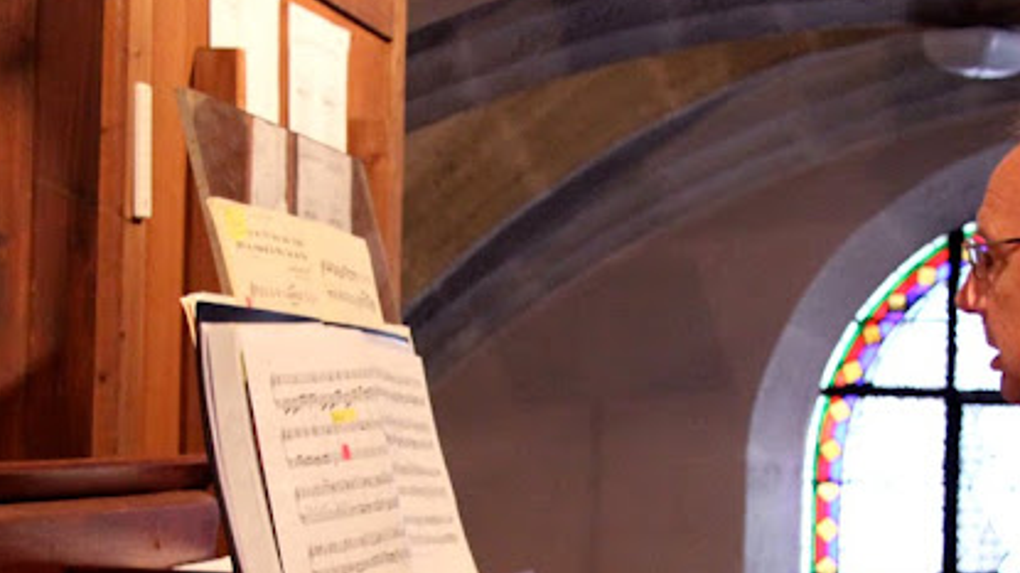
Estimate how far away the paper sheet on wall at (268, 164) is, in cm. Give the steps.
Edges: (269, 122), (268, 210)
Real span ≈ 13.1 cm
Apparent span = √((269 - 268)² + (210 - 122)²) = 88 px
Focal length ≈ 2050 px
Depth = focal length · real span / apparent span = 2050 · 13.1 / 88 = 305.2 cm
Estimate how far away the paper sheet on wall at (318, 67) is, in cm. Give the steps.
Edges: (318, 11), (318, 142)
Real span ≈ 24.4 cm
Apparent span = 142 - 11 = 131 px
Depth = focal length · real span / apparent span = 2050 · 24.4 / 131 = 381.8 cm
